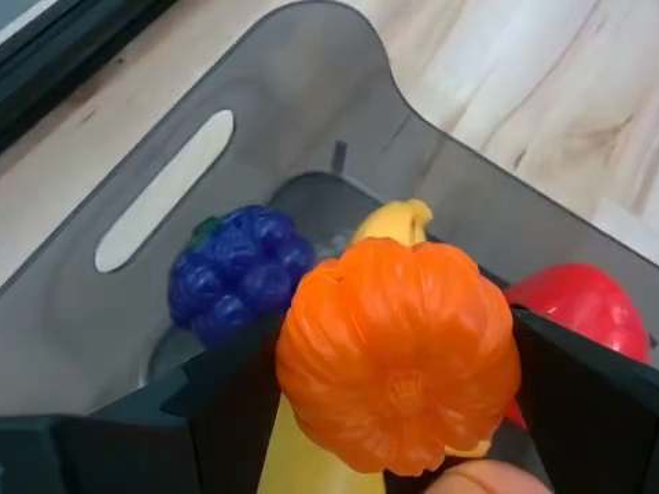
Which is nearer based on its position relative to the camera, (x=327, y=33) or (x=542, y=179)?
(x=327, y=33)

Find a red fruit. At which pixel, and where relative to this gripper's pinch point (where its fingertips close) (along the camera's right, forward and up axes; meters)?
[581,309], offset (0.062, 0.024, 0.001)

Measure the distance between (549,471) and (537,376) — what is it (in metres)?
0.018

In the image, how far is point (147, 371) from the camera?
0.165 metres

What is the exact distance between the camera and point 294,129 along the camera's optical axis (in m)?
0.162

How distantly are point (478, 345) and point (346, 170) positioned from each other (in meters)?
0.127

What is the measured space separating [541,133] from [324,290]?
18.5 cm

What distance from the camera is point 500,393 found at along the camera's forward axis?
8.5 centimetres

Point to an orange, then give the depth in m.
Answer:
(397, 353), 0.078 m

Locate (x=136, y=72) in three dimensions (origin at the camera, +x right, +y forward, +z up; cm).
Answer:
(-8.8, 20.8, 8.0)

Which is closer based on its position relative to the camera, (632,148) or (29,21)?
(29,21)

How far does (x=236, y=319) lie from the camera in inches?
5.11

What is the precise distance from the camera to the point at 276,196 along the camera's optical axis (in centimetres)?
19.1

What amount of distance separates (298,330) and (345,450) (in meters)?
0.025

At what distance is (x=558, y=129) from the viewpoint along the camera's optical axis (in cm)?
22.2

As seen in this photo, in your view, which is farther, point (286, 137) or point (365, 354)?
point (286, 137)

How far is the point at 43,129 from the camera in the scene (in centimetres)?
19.4

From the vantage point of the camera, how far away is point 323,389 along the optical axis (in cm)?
8.0

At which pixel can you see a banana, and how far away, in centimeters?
(390, 218), 15.8 centimeters

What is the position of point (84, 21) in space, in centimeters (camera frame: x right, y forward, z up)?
(-10.6, 19.6, 9.7)
